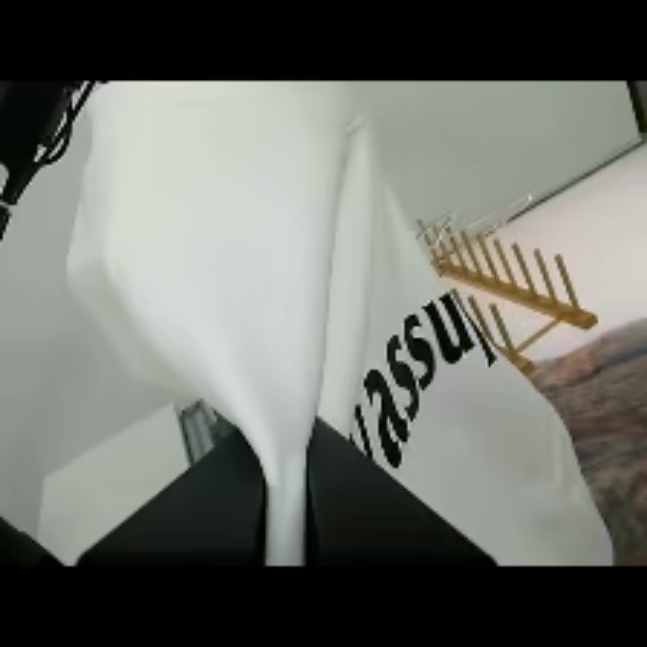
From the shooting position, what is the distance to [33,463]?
115.5cm
